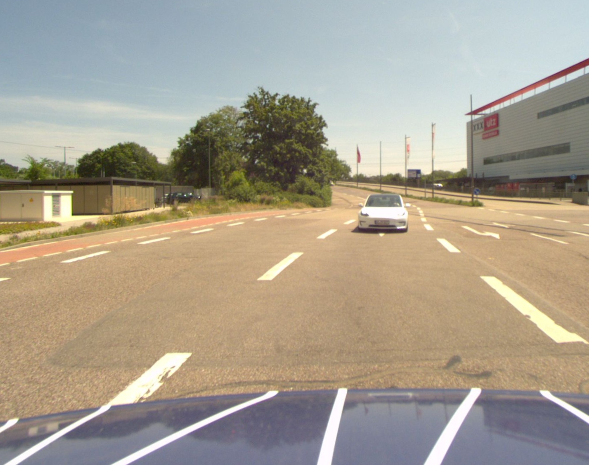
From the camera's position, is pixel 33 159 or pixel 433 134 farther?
pixel 433 134

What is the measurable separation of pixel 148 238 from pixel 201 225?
177 inches

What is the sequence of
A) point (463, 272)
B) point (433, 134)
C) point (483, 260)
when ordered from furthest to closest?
point (433, 134) > point (483, 260) > point (463, 272)

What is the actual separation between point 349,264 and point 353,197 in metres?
70.5

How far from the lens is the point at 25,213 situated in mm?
25008

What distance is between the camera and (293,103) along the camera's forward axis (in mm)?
48279

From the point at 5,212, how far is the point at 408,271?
2523 centimetres

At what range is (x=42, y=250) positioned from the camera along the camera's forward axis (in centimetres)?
1346

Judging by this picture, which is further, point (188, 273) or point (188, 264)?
point (188, 264)

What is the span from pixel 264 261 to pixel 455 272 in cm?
429

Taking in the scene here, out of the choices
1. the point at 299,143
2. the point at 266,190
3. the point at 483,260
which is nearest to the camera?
the point at 483,260

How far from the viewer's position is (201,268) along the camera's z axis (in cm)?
905

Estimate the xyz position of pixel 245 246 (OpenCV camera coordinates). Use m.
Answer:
(-1.37, 0.39, 12.28)

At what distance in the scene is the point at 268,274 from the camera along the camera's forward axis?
26.6 ft

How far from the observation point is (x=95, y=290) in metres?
7.62

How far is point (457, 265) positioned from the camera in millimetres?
9003

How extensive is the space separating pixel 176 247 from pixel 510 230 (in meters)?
14.8

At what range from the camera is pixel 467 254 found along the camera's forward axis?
10572 millimetres

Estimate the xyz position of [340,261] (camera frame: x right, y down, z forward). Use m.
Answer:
(1.19, 0.70, 9.69)

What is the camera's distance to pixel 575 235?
14696 mm

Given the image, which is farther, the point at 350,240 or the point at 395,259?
the point at 350,240

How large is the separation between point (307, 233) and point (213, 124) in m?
59.2

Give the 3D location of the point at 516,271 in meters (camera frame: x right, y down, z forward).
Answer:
(4.88, 0.86, 8.21)
